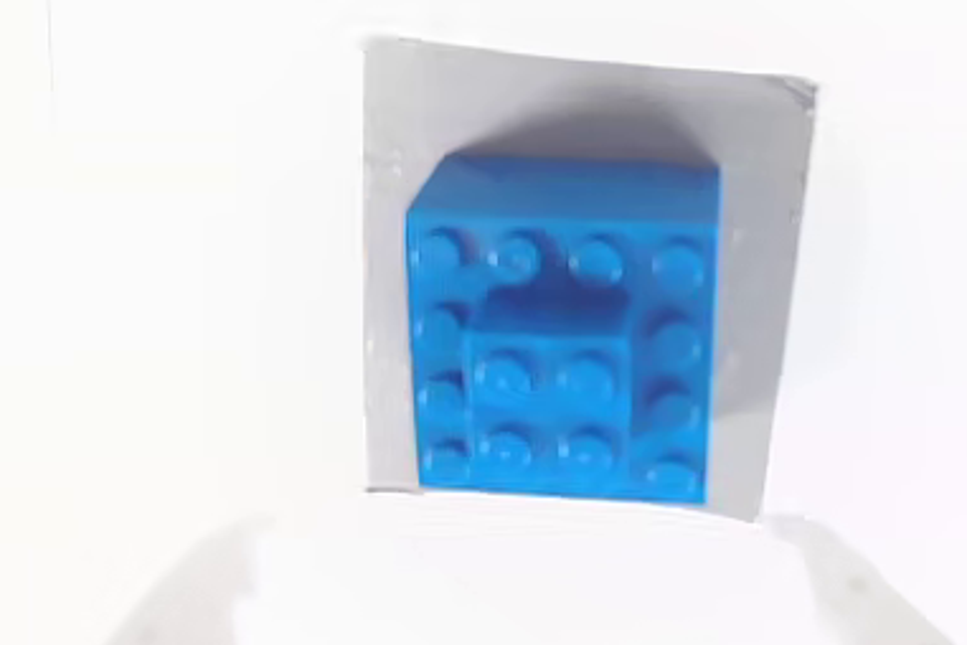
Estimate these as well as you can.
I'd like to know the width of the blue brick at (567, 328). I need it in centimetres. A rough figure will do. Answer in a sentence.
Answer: The width across the blue brick at (567, 328) works out to 3cm.
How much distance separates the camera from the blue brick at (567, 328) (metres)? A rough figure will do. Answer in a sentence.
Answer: In this image, the depth of the blue brick at (567, 328) is roughly 0.14m.
